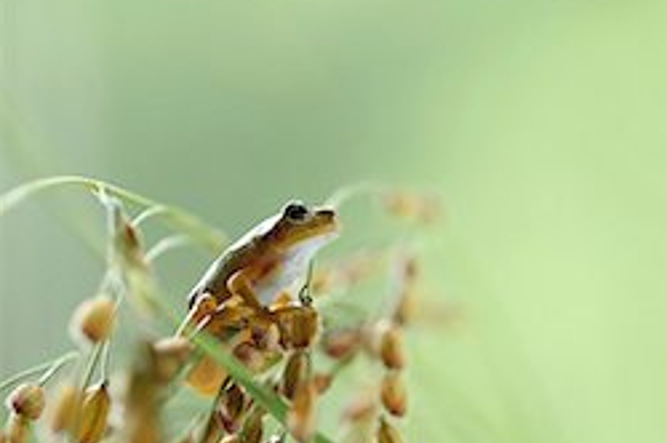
Lengthwise, the frog seen at (257, 281) comes in at around 2cm.
The estimated width of the frog seen at (257, 281) is 1cm.
